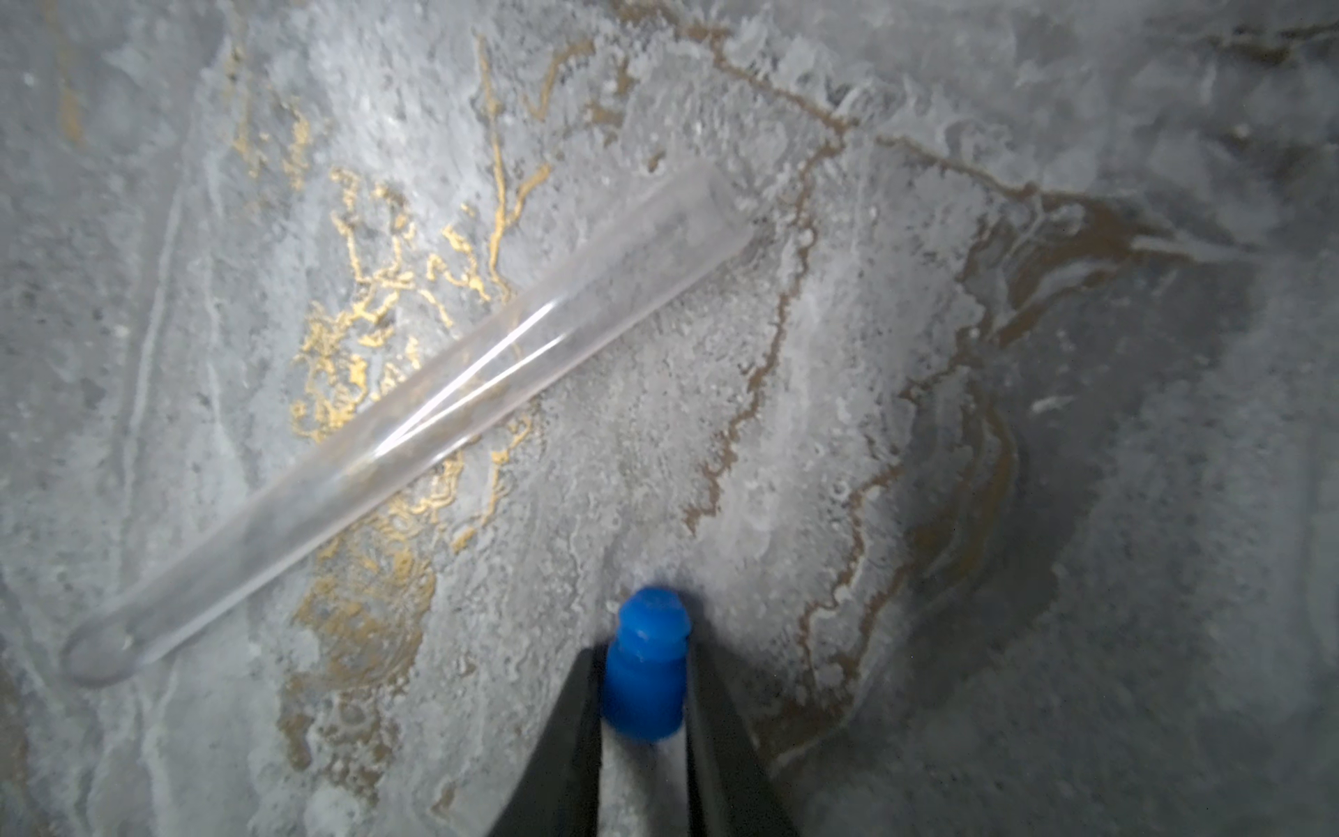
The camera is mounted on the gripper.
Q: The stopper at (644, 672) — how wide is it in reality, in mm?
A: 15mm, roughly.
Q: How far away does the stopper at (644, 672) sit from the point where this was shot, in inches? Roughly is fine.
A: 3in from the camera.
